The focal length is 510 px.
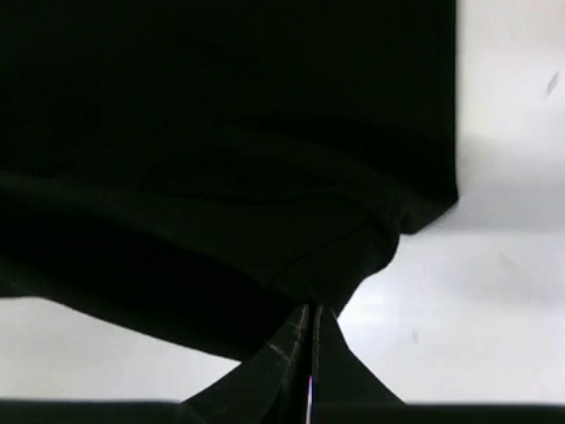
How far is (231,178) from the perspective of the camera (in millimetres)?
293

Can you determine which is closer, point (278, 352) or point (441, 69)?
point (278, 352)

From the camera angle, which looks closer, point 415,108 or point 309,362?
point 309,362

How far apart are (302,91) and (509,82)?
10.9 cm

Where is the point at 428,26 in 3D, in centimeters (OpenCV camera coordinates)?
(7.4, -9.3, 25.8)

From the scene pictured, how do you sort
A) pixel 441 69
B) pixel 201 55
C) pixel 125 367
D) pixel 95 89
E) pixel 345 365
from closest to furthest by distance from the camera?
1. pixel 345 365
2. pixel 441 69
3. pixel 201 55
4. pixel 95 89
5. pixel 125 367

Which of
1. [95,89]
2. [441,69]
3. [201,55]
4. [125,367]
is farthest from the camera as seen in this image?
[125,367]

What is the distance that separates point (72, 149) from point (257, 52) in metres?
0.143

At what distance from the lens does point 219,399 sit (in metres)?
0.079

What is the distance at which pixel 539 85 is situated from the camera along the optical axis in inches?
9.70

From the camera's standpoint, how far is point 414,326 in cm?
30.2

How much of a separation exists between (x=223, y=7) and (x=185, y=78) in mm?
46

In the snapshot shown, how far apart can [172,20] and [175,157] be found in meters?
0.077

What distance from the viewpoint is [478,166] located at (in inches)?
10.48

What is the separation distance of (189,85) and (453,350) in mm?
221

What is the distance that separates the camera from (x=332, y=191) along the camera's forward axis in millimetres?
269

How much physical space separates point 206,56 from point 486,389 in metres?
0.257

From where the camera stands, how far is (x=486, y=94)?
0.256 meters

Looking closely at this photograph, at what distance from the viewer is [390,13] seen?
0.263 m

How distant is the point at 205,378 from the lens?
0.369 meters

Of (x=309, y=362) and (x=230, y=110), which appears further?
(x=230, y=110)

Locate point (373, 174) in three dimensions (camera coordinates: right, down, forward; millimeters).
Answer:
(50, -20, 276)

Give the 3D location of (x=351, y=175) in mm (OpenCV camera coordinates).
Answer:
(38, -19, 275)
